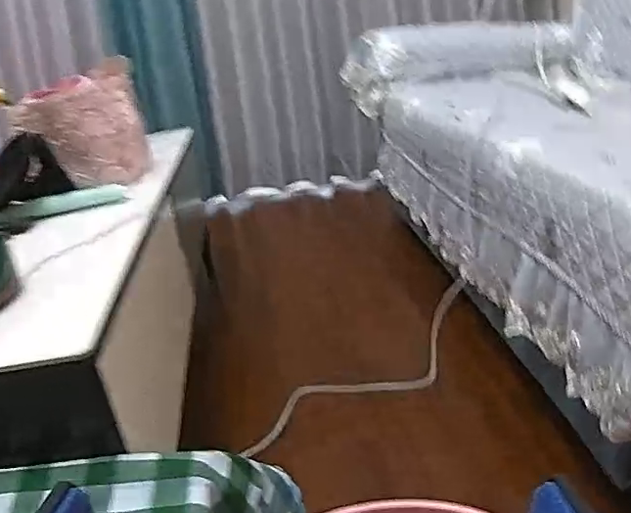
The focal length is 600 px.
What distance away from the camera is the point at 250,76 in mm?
2195

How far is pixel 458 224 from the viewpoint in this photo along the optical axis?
114.3 centimetres

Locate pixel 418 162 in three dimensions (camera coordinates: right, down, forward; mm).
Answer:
(240, -224, 1389)

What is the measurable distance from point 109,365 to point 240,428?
546mm

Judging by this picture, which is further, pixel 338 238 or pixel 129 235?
pixel 338 238

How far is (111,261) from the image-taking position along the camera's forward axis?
605 millimetres

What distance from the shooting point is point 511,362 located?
41.35 inches

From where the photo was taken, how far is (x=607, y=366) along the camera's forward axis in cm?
62.8

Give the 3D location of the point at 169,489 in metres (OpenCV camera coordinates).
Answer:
(-0.108, 0.169, 0.410)

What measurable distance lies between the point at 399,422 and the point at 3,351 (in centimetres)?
66.0

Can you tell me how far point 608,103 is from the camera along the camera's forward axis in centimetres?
118.6

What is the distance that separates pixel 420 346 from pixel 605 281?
22.18 inches

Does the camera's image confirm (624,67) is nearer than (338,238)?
Yes

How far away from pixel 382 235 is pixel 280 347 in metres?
0.663

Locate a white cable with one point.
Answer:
(379, 388)

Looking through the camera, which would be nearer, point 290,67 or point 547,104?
point 547,104

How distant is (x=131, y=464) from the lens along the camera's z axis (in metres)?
0.439

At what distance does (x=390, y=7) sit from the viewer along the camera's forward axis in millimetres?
2154
